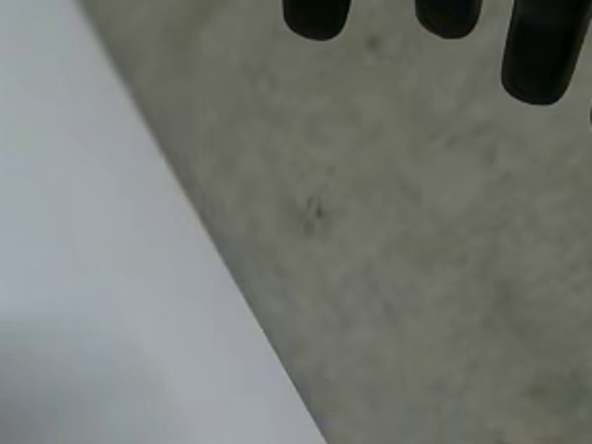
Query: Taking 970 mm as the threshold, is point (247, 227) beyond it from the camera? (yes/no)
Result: No.
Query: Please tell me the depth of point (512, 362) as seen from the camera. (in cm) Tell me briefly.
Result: The z-distance from the camera to point (512, 362) is 52.6 cm.
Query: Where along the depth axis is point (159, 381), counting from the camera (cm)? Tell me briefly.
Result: The range from the camera to point (159, 381) is 40.9 cm.
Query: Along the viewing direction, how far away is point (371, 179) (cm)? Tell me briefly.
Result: Point (371, 179) lies at roughly 55.5 cm from the camera.
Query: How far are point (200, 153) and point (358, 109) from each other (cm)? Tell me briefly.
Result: Between point (200, 153) and point (358, 109), the distance is 11.9 cm.
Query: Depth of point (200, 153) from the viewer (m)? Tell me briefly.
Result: The camera sees point (200, 153) at a depth of 0.594 m.
